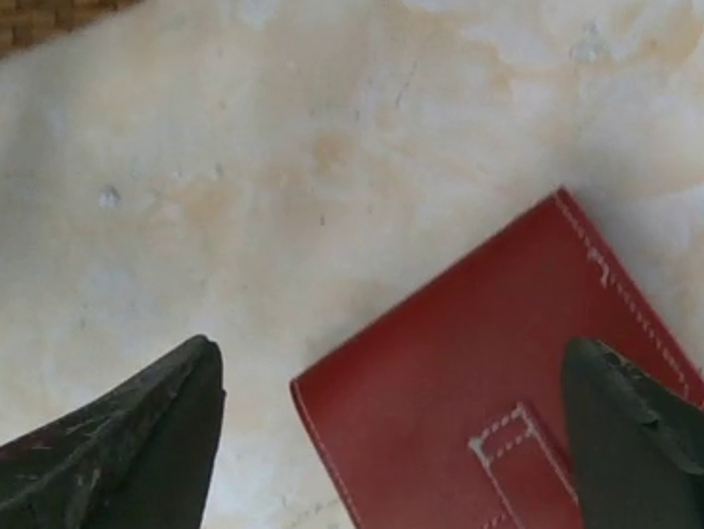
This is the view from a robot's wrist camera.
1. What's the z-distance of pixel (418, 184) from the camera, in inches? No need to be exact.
10 in
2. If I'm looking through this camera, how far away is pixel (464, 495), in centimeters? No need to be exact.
23 cm
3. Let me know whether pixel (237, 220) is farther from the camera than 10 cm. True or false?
true
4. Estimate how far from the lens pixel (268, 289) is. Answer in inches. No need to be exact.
11 in
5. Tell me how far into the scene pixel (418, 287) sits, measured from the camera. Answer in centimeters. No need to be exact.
26 cm
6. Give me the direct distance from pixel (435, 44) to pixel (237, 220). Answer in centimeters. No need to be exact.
9 cm
